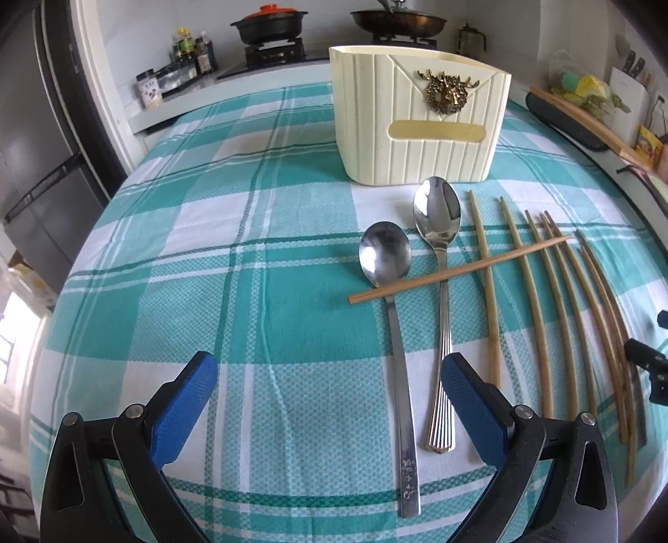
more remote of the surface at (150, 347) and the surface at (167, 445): the surface at (150, 347)
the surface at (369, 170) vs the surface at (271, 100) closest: the surface at (369, 170)
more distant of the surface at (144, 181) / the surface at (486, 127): the surface at (144, 181)
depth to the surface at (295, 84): 51.4 centimetres
